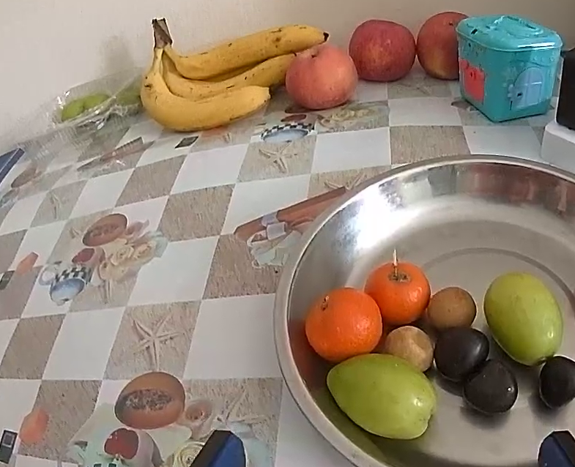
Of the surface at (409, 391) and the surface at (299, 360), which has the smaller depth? the surface at (409, 391)
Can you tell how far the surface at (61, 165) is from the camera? 56.2cm
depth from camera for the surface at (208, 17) 54.2cm
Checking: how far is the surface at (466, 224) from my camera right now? 29.0cm
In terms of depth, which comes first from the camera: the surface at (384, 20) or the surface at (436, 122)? the surface at (436, 122)
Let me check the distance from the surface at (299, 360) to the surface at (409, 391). 5.7cm
